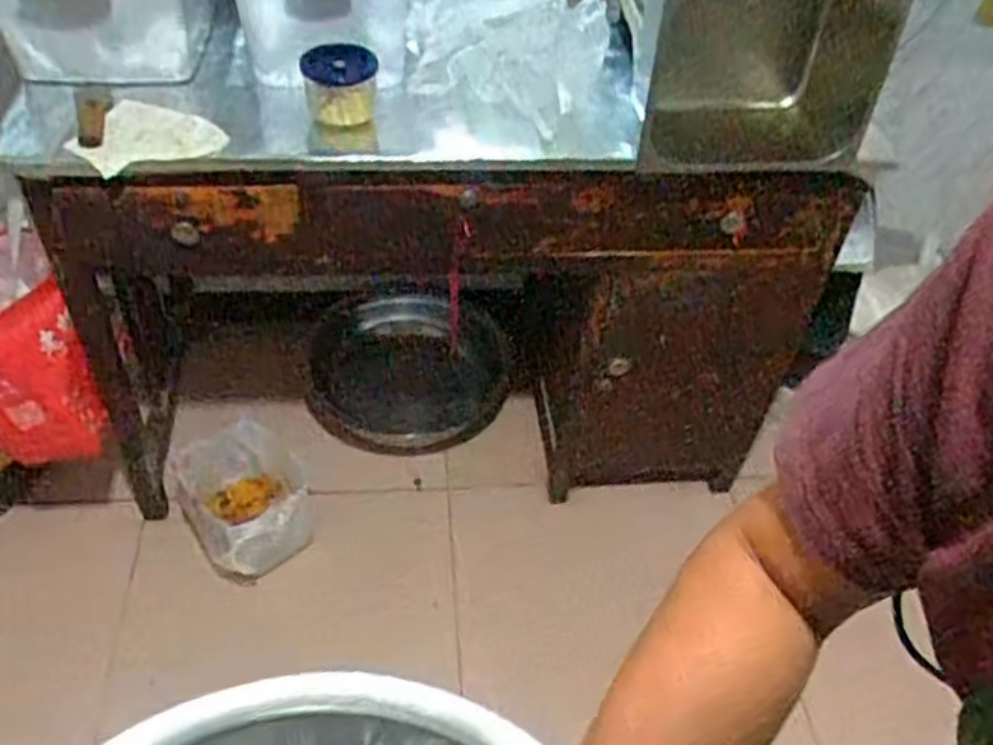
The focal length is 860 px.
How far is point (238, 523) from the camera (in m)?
1.479
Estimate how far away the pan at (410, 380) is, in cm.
163.6
